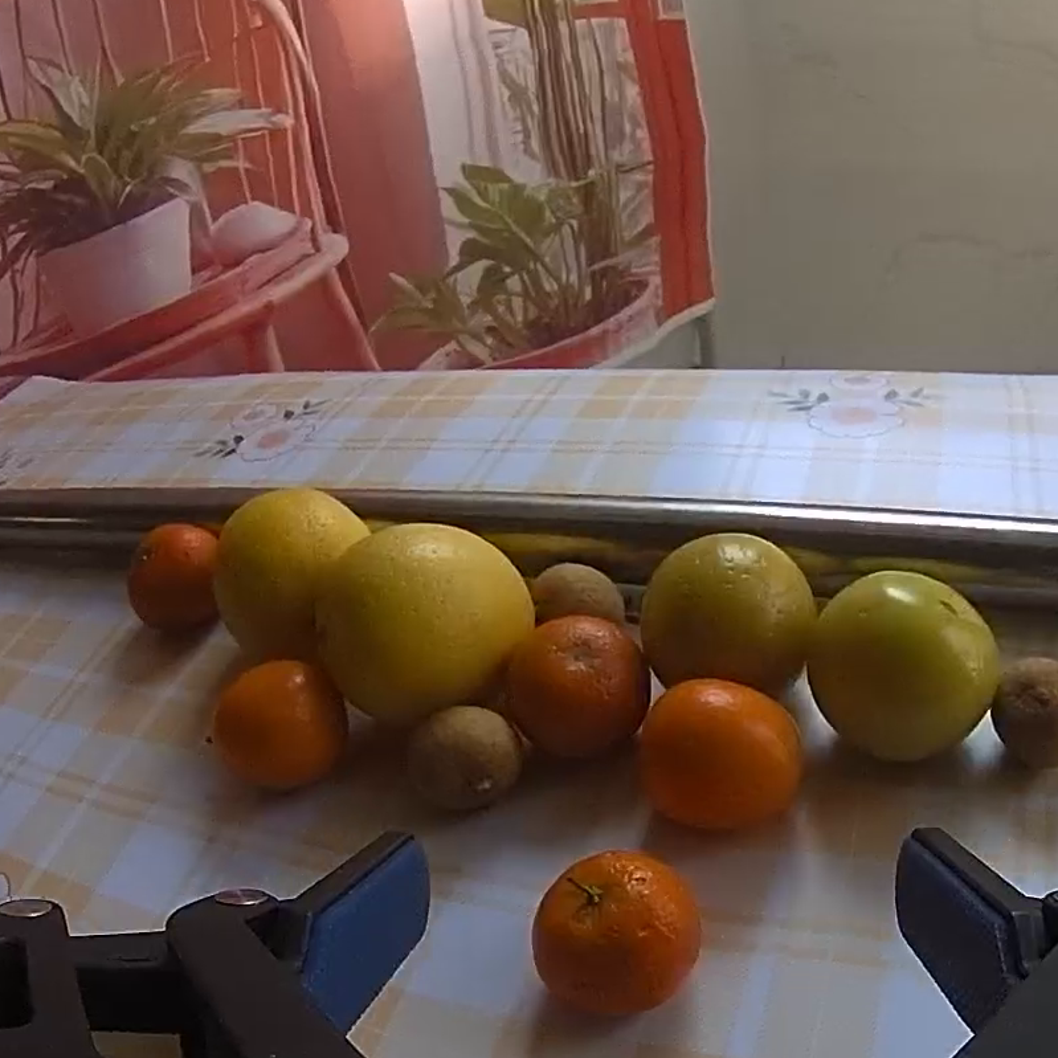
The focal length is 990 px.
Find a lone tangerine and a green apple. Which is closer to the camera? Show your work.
Lone tangerine: pixel (616, 932), depth ≈ 18.4 cm
Green apple: pixel (903, 665), depth ≈ 22.3 cm
Depths: 18.4 < 22.3
Closer to the camera: lone tangerine
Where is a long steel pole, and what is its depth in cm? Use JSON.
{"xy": [838, 536], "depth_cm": 27.9}
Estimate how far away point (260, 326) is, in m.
0.809
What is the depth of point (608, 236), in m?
1.064
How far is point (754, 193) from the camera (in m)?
1.258
